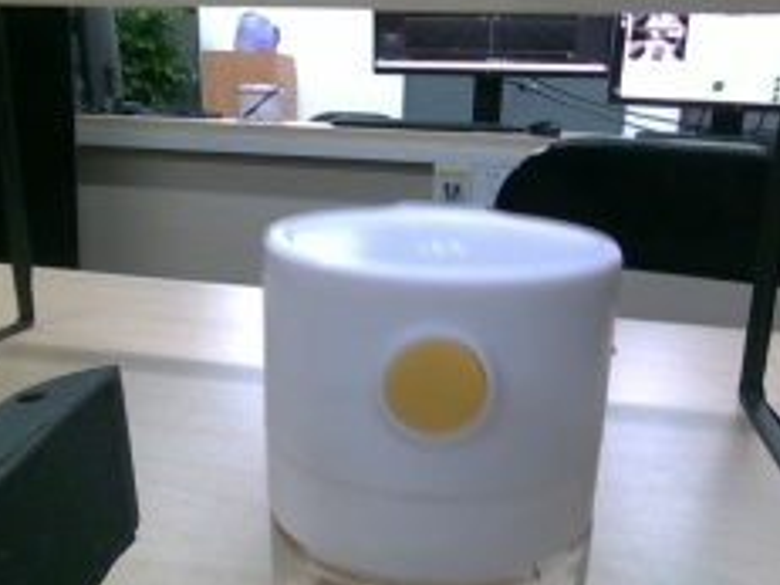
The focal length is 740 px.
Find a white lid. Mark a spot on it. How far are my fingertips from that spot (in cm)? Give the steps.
Where the fingertips would meet: at (474, 384), depth: about 11.2 cm
White lid: at (437, 302), depth: about 9.8 cm
Forward = object depth - fingertip depth = 9.8 - 11.2 = -1.4 cm
Right of the fingertips: about -0.6 cm
Down from the fingertips: about -1.2 cm
Total distance = sqrt(forward^2 + right^2 + down^2) = sqrt((-1.4)^2 + (-0.6)^2 + (-1.2)^2) = 1.9 cm
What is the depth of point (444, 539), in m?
0.109
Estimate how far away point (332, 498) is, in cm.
11.2
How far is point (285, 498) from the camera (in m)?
0.120
